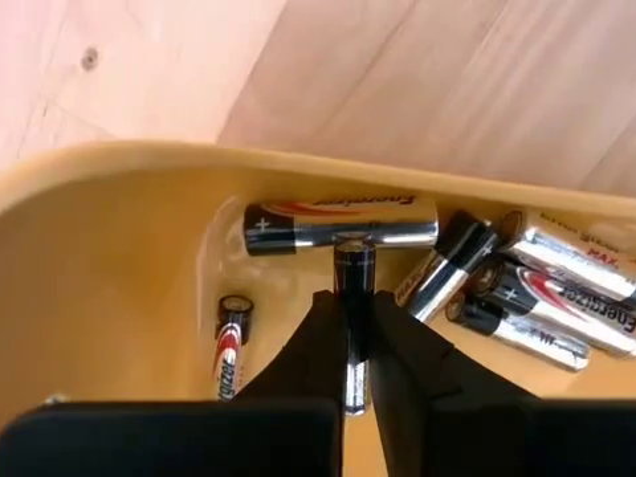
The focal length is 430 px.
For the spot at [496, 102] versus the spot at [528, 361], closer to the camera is the spot at [496, 102].
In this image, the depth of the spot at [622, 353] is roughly 0.124 metres.
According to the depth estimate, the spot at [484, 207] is 0.116 metres from the camera.
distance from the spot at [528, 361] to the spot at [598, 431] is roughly 0.116 metres
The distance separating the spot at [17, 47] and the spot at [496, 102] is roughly 0.127 metres.
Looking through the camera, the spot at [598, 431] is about 0.035 metres away.
